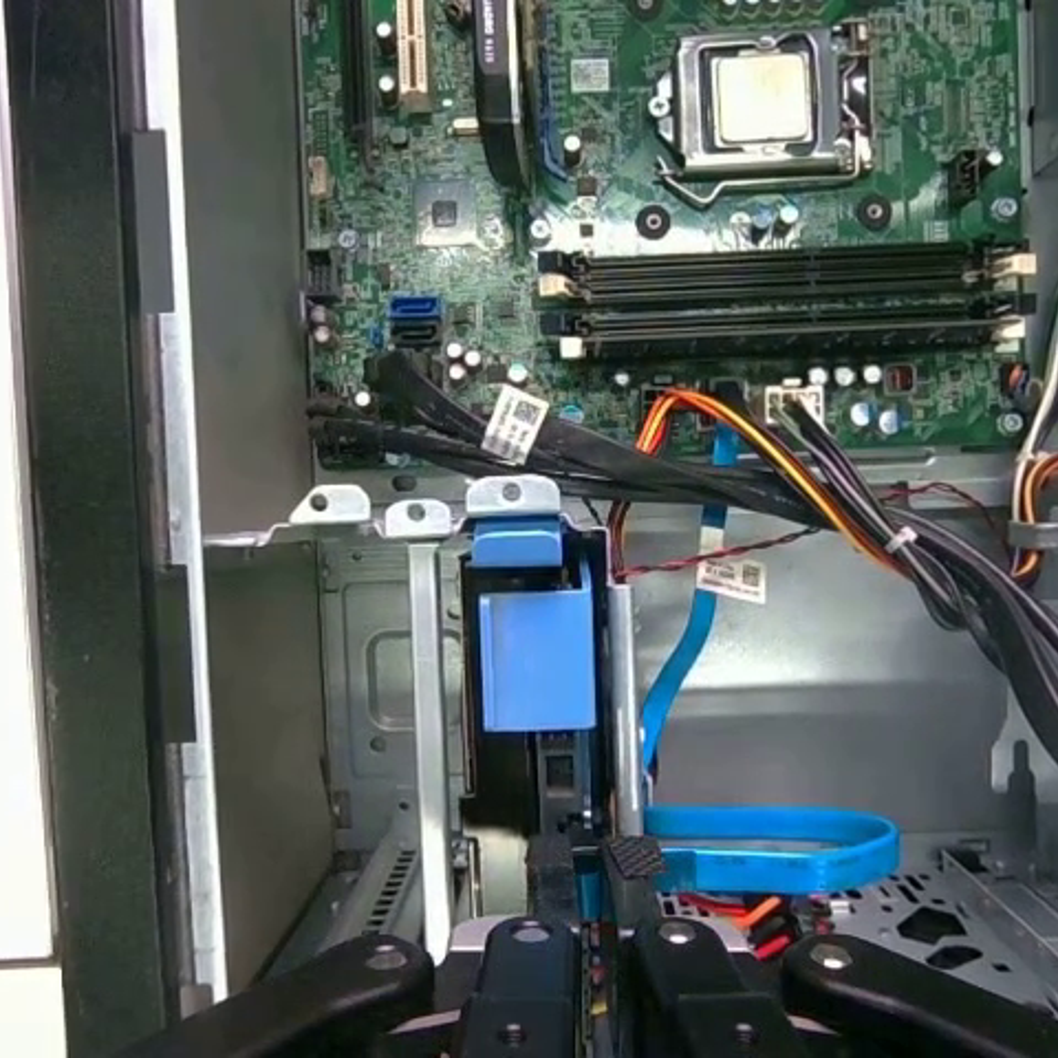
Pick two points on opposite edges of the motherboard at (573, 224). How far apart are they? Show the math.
Physical span ≈ 24.6 cm
Edges: (305, 224), (1023, 224)
Span in pixels = 1023 - 305 = 718 px
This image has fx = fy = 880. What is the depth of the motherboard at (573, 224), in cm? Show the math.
Depth = focal length * physical span / span in pixels = 880 * 24.6 / 718 = 30.2 cm
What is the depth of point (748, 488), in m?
0.246
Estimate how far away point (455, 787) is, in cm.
17.0
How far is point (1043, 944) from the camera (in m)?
0.239
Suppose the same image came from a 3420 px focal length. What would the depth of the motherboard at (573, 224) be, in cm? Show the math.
Depth = focal length * physical span / span in pixels = 3420 * 24.6 / 718 = 117.2 cm
